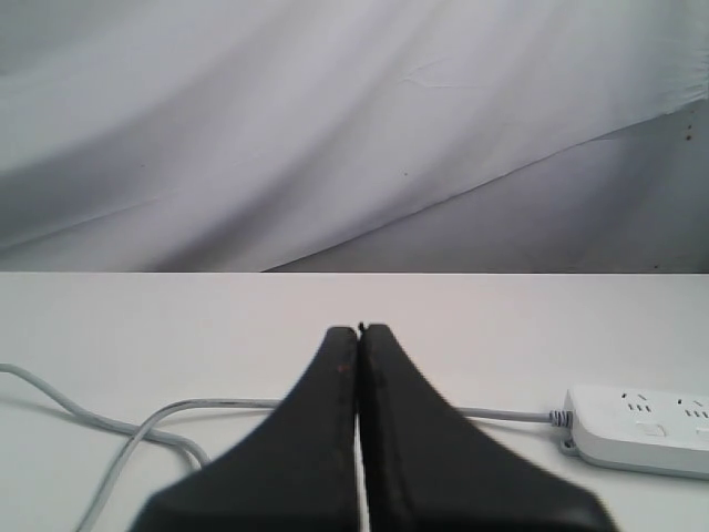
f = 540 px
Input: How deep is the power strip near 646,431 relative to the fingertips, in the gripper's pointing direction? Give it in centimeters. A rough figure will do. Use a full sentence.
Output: The gripper's remaining advance to be level with the power strip near 646,431 is 22 cm.
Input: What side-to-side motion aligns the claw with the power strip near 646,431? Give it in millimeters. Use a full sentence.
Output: Seen from the wrist camera, the power strip near 646,431 is offset from the fingertips by 210 mm to the right.
